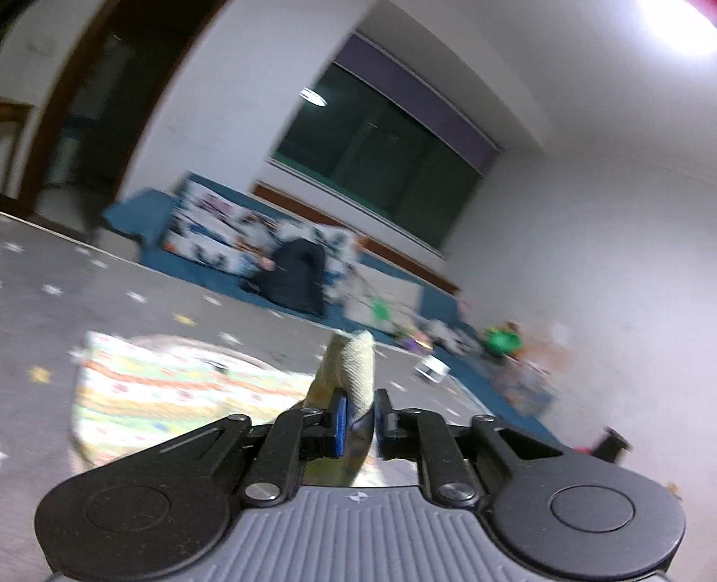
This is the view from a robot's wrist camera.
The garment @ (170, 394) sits 0.3 m from the camera.
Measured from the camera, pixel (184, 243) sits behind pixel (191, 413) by 1.2 m.
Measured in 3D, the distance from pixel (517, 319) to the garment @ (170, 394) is 2.8 m.
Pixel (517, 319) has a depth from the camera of 2.6 m.
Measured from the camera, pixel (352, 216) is 2.7 m away.
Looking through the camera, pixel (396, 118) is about 2.7 m away.
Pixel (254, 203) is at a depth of 1.8 m.
